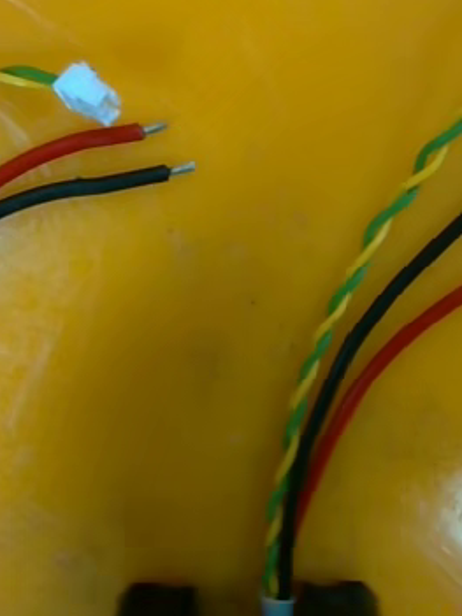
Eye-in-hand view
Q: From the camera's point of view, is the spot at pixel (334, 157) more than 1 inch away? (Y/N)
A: Y.
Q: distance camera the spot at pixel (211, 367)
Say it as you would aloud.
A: Three inches.
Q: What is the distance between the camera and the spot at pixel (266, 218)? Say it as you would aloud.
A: Three inches.
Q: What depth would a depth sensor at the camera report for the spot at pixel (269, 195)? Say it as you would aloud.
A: Three inches.
